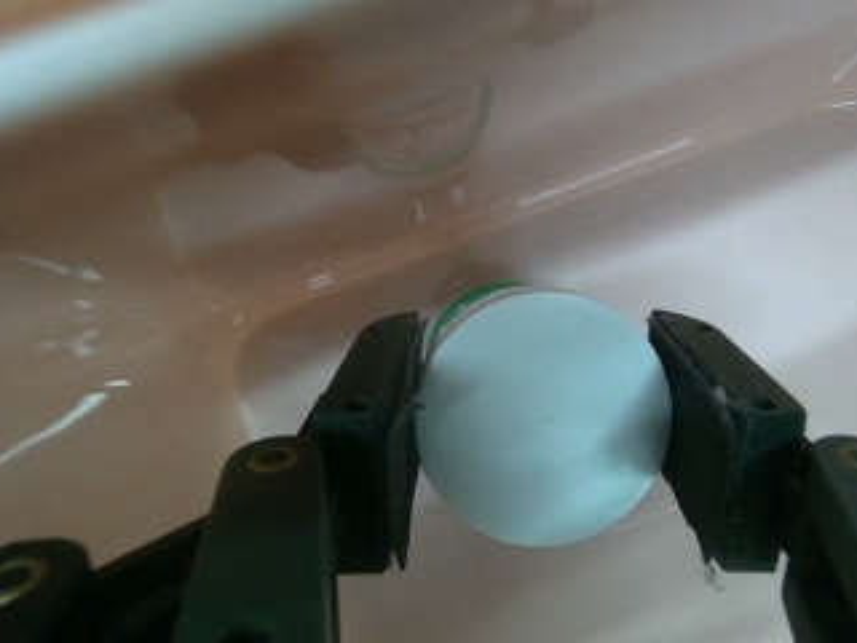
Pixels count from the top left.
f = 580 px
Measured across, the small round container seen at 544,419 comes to 39 mm.
